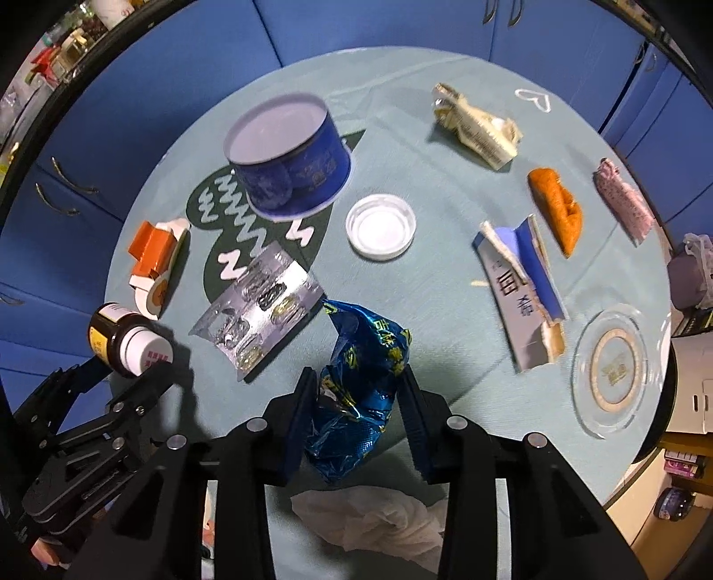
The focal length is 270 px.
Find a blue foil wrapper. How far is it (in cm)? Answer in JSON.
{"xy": [350, 417], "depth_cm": 10.4}
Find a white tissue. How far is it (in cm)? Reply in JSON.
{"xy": [384, 520], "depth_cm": 9.8}
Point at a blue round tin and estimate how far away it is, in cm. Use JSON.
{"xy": [288, 155], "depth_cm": 13.1}
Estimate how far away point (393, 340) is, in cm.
10.7
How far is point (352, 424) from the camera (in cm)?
10.4
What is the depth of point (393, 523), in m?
0.097
